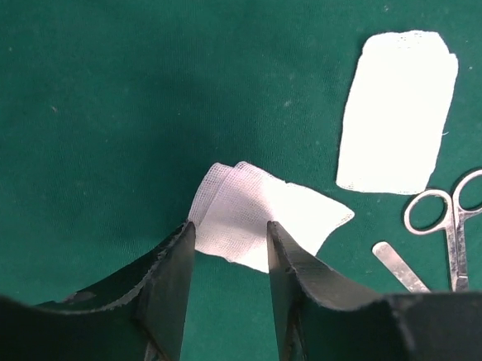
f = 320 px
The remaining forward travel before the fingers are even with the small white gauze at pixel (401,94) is 3 centimeters.
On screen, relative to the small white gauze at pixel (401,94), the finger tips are lower.
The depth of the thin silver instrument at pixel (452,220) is 17 centimeters.
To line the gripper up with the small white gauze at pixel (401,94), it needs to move 7 centimeters to the right.
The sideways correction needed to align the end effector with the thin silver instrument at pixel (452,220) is 12 centimeters to the right.
